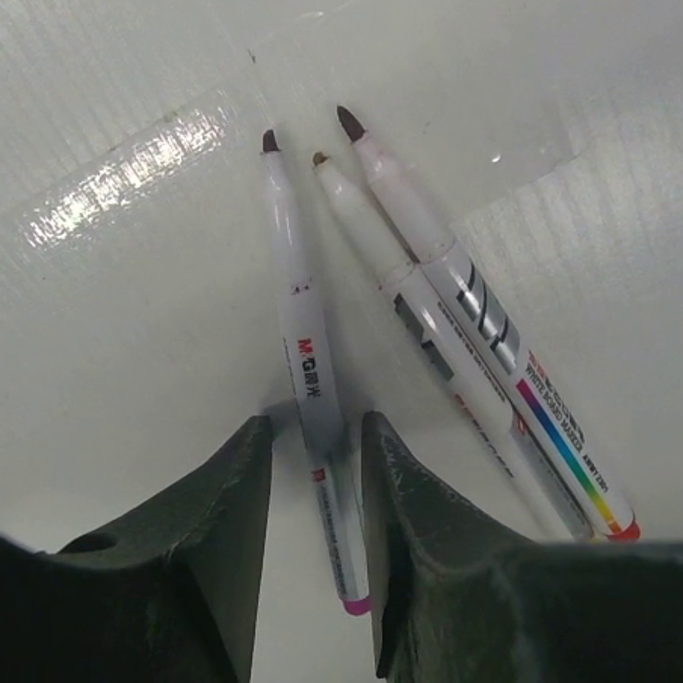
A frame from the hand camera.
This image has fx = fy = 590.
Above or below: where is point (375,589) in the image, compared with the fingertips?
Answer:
Below.
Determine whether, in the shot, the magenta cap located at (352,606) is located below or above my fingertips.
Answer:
Below.
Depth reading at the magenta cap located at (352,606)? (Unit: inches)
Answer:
Around 6.7 in.
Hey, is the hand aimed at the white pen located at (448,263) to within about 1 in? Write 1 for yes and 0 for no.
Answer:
0
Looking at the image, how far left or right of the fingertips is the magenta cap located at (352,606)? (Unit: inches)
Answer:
Right by 0.4 in.
